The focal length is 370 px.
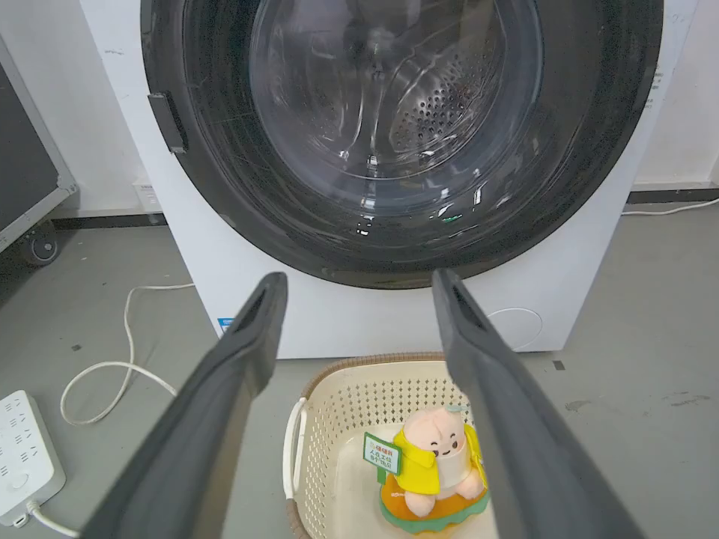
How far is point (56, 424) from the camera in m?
0.646

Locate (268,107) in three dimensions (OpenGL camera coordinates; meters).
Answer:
(-0.106, 0.187, -0.418)

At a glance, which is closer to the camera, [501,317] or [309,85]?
[309,85]

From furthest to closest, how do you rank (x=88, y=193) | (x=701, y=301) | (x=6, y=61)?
(x=88, y=193) → (x=6, y=61) → (x=701, y=301)

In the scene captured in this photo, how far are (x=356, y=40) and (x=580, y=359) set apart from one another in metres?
0.643

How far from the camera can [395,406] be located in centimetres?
55.4

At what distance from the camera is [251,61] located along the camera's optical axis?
0.383 meters

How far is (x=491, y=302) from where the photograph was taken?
0.567 meters

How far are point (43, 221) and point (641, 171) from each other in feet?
5.531

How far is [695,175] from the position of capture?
3.193 ft

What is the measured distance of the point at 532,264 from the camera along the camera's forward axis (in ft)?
1.701

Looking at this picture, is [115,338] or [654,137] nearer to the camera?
[115,338]

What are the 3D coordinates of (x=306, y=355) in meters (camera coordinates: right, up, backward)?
(-0.096, -0.156, -0.664)

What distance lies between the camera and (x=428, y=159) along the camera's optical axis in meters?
0.463

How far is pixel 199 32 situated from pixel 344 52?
0.478ft

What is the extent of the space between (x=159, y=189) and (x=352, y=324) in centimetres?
34.0

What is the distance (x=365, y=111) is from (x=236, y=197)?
0.604ft

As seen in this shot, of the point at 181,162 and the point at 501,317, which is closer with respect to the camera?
the point at 181,162

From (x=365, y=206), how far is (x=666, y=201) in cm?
103.9

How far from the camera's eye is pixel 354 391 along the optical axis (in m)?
0.532

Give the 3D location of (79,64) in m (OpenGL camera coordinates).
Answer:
(-0.692, 0.505, -0.875)

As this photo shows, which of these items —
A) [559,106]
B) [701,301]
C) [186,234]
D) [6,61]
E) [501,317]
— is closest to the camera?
[559,106]

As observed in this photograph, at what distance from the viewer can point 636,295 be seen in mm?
768
